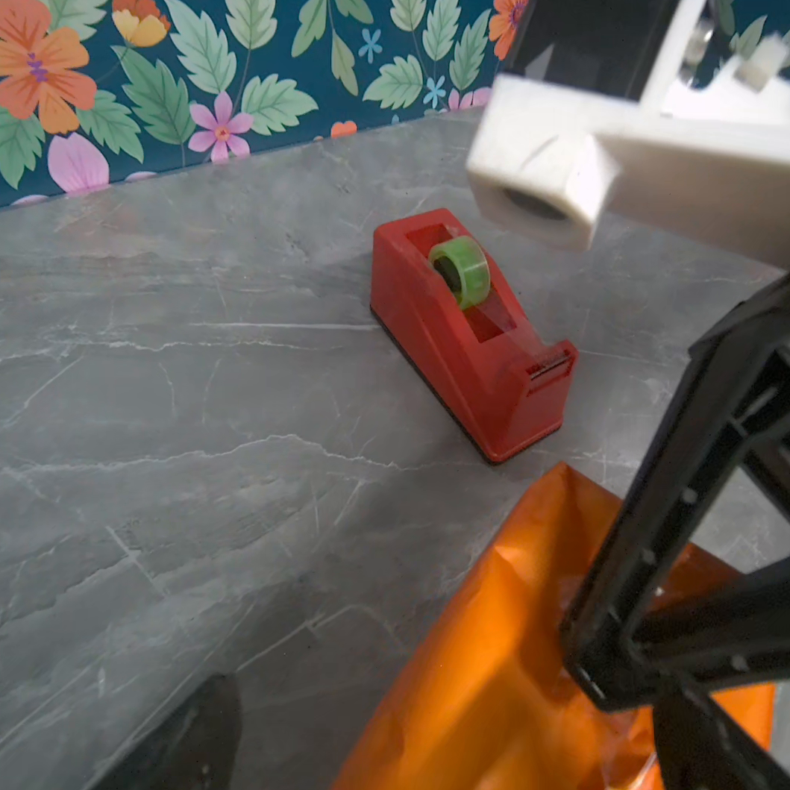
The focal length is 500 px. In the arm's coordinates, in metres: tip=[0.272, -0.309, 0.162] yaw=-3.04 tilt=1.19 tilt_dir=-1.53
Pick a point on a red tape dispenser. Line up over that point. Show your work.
Red tape dispenser: pixel (444, 301)
Where the gripper would land: (448, 716)
Offset right in the image: about 0.003 m
Offset up in the image: about 0.215 m
Image right, in the arm's axes = (cos(yaw), sin(yaw)) = (cos(-3.04), sin(-3.04)) = (-0.995, -0.101)
Image up, in the arm's axes = (-sin(yaw), cos(yaw)) = (0.101, -0.995)
Move = offset right * image right + offset up * image up = 0.003 * (-0.995, -0.101) + 0.215 * (0.101, -0.995) = (0.019, -0.214) m
New position = tip + move = (0.272, -0.309) + (0.019, -0.214) = (0.291, -0.523) m
Distance to move = sqrt(0.019^2 + (-0.214)^2) = 0.215 m
Lined up to begin with (within 0.02 m)? 0.215 >= 0.02, so no
